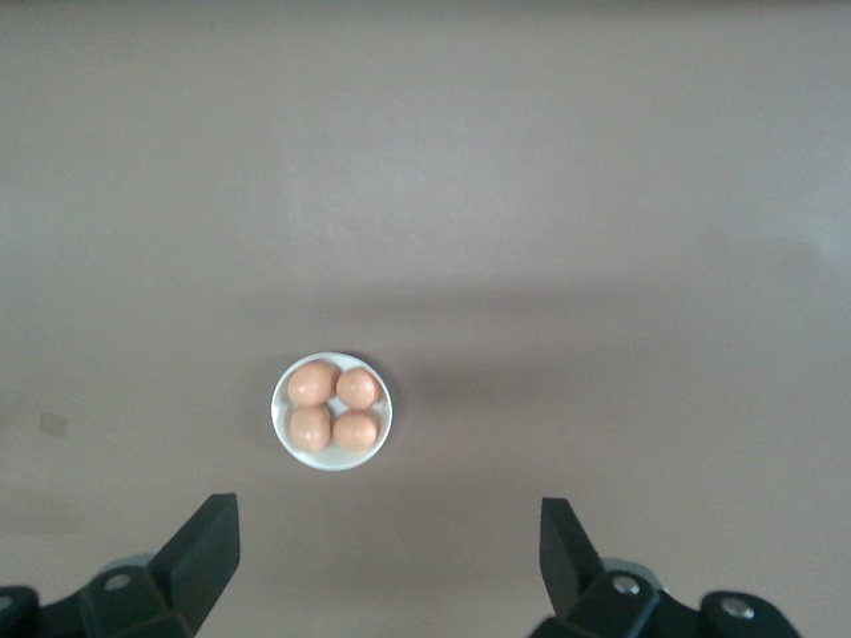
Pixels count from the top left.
object width the topmost egg at pixel [311, 384]:
4.6 cm
the topmost egg at pixel [311, 384] observed depth:
50.1 cm
